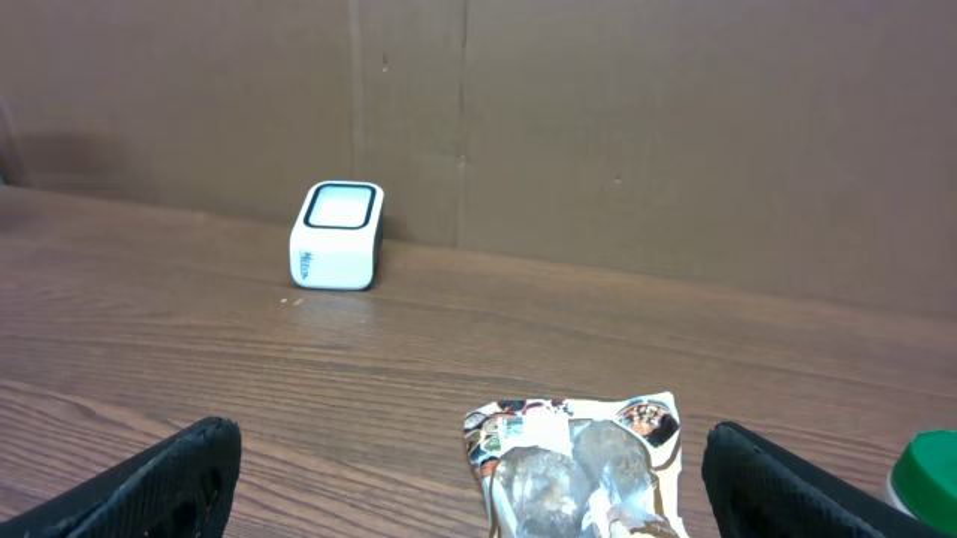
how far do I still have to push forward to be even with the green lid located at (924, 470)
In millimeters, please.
103 mm

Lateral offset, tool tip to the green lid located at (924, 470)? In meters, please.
Right 0.219 m

